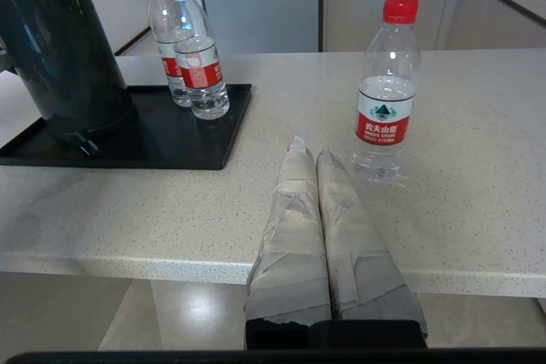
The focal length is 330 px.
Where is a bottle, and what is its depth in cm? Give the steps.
Pixel: (392, 57)
Opposite edges: (359, 84), (415, 93)
Apparent size = sqrt((415 - 359)**2 + (93 - 84)**2) = 57 px
True size ~ 5.8 cm
Distance = focal length * true size / apparent size = 330 * 5.8 / 57 = 33.6 cm
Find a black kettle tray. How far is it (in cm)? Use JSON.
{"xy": [171, 140], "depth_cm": 50.6}
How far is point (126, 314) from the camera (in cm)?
124.7
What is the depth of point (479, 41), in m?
1.357
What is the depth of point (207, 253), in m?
0.349
